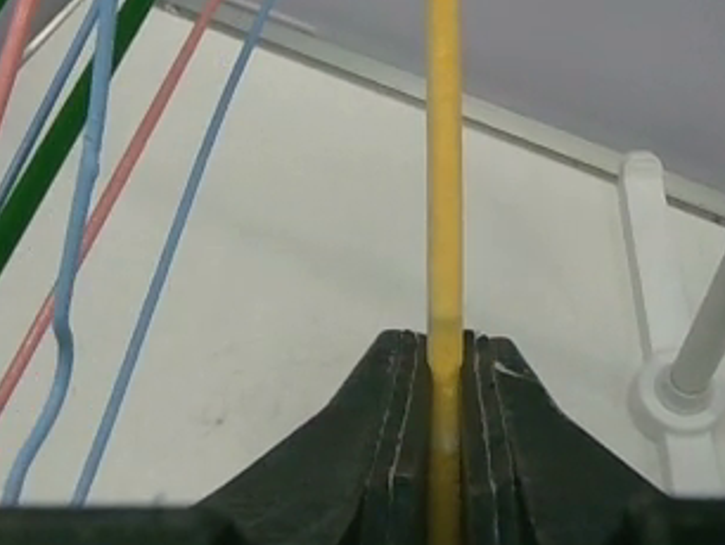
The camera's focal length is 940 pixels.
Question: how far away is point column 598, row 285 from the camera in this shot
(Unit: centimetres)
Answer: 64.3 centimeters.

Question: Could you estimate how far point column 226, row 278 is from the camera in centimetres?
Answer: 64.9 centimeters.

Question: Let me know the depth of point column 3, row 385. (Unit: centimetres)
Answer: 58.5 centimeters.

Question: Range to point column 489, row 257 in centimetres?
Answer: 65.6 centimeters.

Question: what is distance of point column 247, row 358 to the camera
(Unit: centimetres)
Answer: 61.9 centimeters.

Question: Let me know the depth of point column 569, row 122. (Unit: centimetres)
Answer: 71.5 centimeters.

Question: Camera distance of point column 562, row 136 in centimetres?
Answer: 71.1 centimeters.

